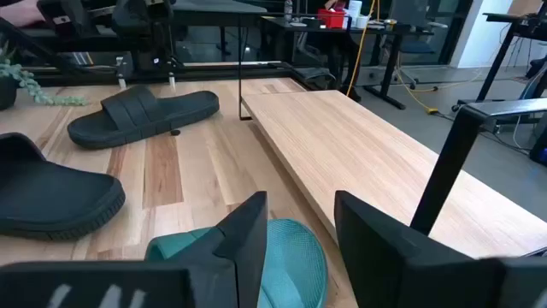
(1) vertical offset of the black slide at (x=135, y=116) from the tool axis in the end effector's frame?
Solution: down 3.5 cm
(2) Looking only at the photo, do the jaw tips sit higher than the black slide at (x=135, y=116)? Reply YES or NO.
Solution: NO
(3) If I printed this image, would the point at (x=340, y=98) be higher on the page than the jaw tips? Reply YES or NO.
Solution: YES
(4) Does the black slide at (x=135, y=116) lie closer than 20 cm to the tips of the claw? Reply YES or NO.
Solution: NO
